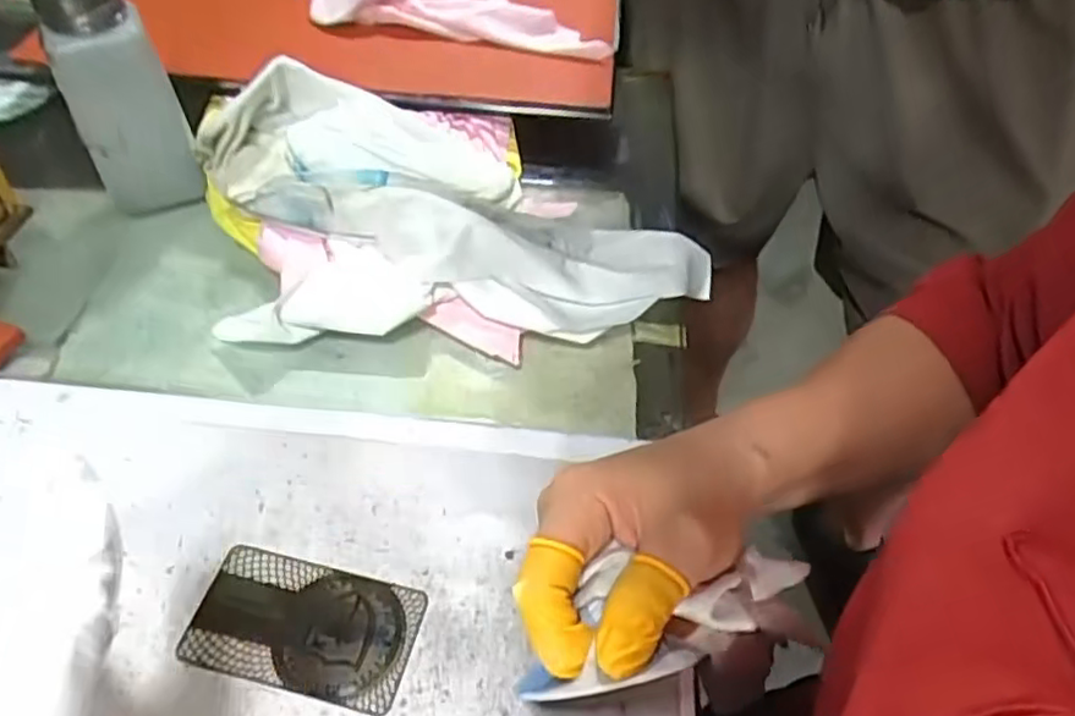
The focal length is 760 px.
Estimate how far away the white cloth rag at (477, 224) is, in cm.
42.8
